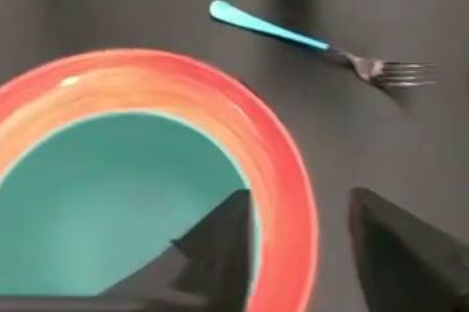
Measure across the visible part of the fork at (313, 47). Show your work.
Physical size ~ 19.4 cm
Opposite edges: (215, 18), (432, 83)
Size in pixels = sqrt((432 - 215)**2 + (83 - 18)**2) = 227 px
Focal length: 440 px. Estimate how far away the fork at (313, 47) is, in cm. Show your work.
Depth = focal length * physical size / size in pixels = 440 * 19.4 / 227 = 37.6 cm
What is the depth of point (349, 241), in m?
0.306
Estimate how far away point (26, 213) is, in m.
0.238
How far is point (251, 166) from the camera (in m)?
0.310
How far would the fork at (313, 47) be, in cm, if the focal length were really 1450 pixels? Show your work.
Depth = focal length * physical size / size in pixels = 1450 * 19.4 / 227 = 123.9 cm
